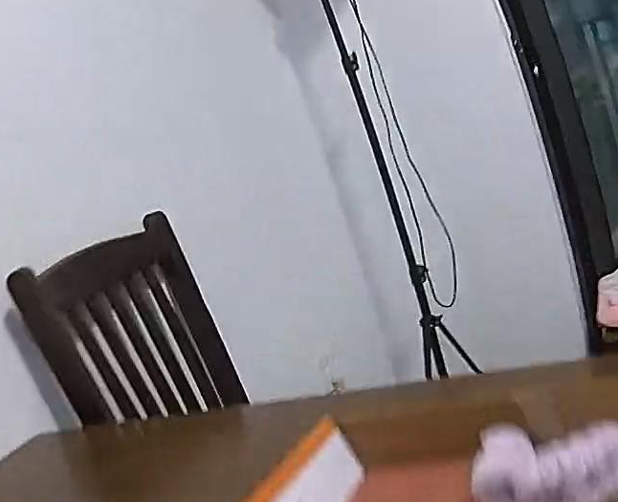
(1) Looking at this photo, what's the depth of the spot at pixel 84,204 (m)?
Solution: 1.17 m
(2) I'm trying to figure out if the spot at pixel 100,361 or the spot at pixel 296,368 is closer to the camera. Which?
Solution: The spot at pixel 100,361
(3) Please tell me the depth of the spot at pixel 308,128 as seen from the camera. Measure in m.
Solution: 1.99 m
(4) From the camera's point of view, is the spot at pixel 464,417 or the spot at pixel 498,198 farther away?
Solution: The spot at pixel 498,198
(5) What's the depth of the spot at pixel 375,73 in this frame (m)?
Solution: 1.84 m
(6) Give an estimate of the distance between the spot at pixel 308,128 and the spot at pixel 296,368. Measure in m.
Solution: 0.71 m
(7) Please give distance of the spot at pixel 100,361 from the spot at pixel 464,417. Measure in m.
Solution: 0.72 m
